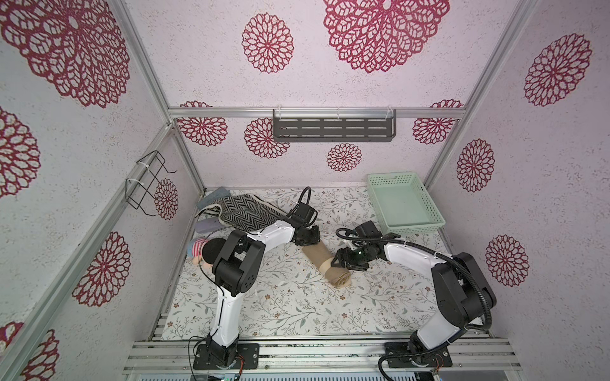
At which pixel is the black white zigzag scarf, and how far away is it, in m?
(241, 212), 1.062 m
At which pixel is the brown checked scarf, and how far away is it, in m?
(339, 277), 0.847 m
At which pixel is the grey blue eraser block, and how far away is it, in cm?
(221, 192), 118.6 cm
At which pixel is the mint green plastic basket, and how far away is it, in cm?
(403, 204), 117.6 cm
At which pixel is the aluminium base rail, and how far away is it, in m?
(425, 357), 0.658 m
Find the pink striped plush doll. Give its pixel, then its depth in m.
(195, 246), 0.934 m
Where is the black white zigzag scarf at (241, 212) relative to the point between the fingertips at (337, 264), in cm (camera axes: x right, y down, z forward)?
-40.9, -19.8, 15.4
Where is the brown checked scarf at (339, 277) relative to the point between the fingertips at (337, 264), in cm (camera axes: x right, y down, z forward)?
-0.1, 3.4, -6.0
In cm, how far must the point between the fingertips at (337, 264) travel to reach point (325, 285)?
9.3
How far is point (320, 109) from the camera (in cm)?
93.4
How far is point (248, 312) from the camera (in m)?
0.849
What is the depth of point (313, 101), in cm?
92.9
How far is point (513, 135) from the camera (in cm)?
76.6
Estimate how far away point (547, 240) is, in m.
0.663
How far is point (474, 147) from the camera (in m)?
0.938
